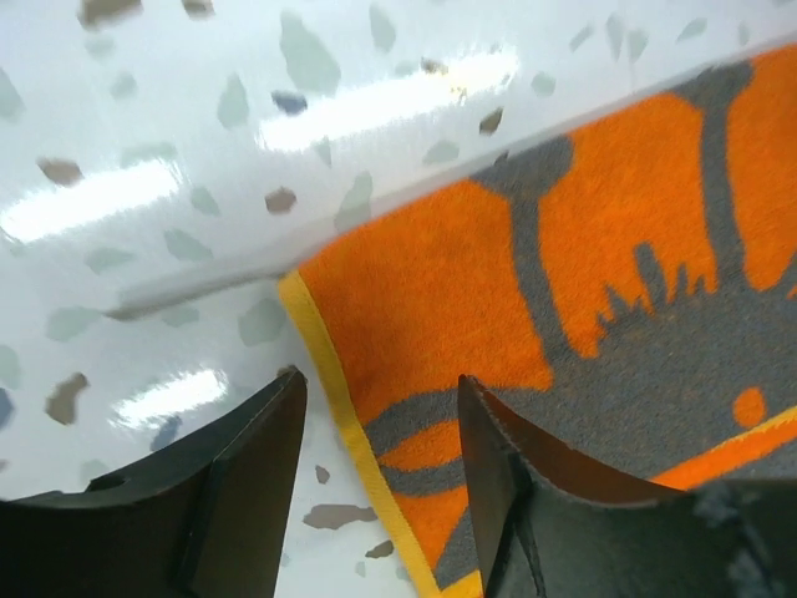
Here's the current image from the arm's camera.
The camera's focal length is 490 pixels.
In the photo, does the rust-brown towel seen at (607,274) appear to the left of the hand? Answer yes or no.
No
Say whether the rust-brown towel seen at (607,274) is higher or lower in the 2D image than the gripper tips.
Higher
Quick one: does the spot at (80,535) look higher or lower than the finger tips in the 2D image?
Lower
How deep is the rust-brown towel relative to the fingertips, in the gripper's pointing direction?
5.6cm
